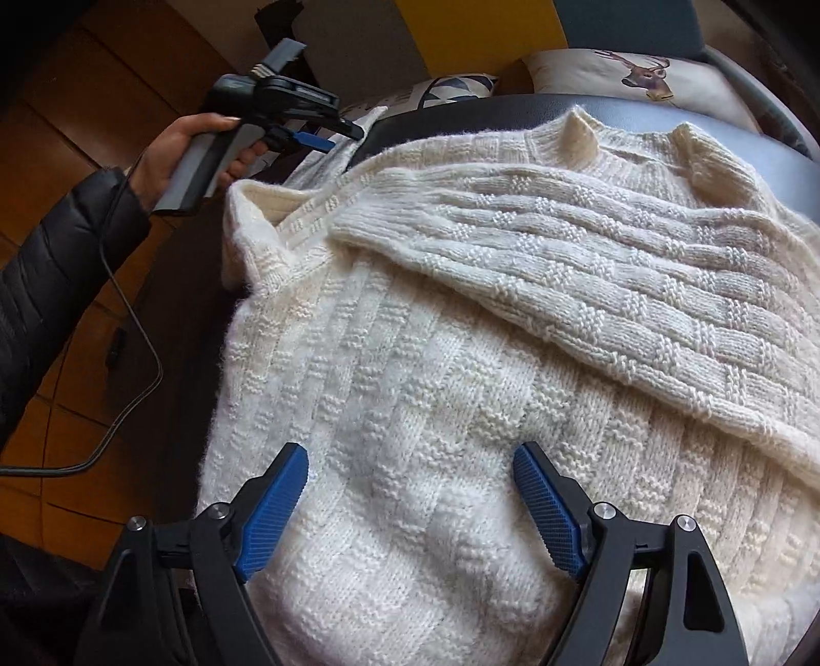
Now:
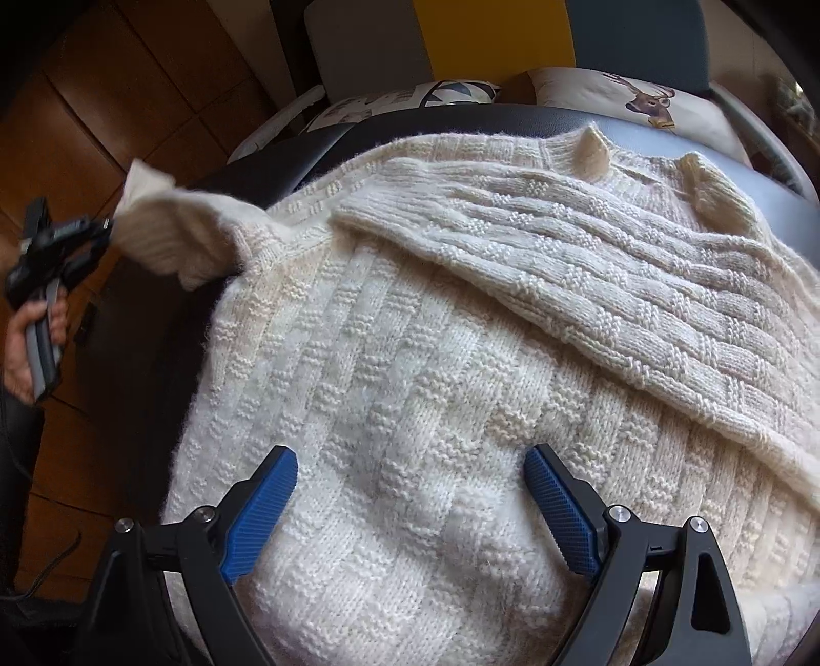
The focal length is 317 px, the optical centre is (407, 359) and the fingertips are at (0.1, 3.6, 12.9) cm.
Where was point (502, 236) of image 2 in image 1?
[486, 238]
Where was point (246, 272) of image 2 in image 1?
[254, 295]
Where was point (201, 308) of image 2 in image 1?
[216, 329]
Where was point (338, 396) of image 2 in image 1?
[338, 406]
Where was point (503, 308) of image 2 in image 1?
[486, 312]
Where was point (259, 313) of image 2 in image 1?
[269, 333]
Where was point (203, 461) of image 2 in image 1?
[226, 470]
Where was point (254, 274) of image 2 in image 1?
[262, 297]
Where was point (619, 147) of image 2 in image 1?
[610, 127]
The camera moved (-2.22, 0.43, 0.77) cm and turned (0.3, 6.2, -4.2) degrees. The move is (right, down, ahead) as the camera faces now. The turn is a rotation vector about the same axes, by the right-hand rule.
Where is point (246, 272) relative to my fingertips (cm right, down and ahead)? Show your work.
In image 1: (254, 295)
Lens distortion: large, but it has little effect on this depth
With the camera's turn undone = (254, 295) rotated by (-0.3, -6.2, 4.2) degrees = (215, 280)
Shift in x = 215 − 246 = -31 px
Pixels from centre = 215 − 407 = -192 px
Depth = (focal length × move right − pixels from centre × move ahead) ÷ shift = (317 × (-2.22) − (-192) × 0.77) ÷ (-31) = (-703.74 − (-147.84)) ÷ (-31) = -555.9 ÷ (-31) = 17.9 cm
Right of the camera ≈ -10.3 cm
Down from the camera ≈ -5.6 cm
From the fingertips = (right, down, depth) − fingertips = (-10.3, -5.6, 17.9) − (0.1, 3.6, 12.9) = (-10.4, -9.2, 5.0) cm
Between the fingers? no
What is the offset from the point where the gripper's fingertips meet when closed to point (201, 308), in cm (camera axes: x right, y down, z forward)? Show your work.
In image 1: (216, 329)
Lens distortion: too large to triangulate
Depth ≈ 25.4 cm
Right of the camera ≈ -19.8 cm
Down from the camera ≈ -4.9 cm
From the fingertips = (right, down, depth) − fingertips = (-19.8, -4.9, 25.4) − (0.1, 3.6, 12.9) = (-19.9, -8.5, 12.5) cm
Between the fingers? no
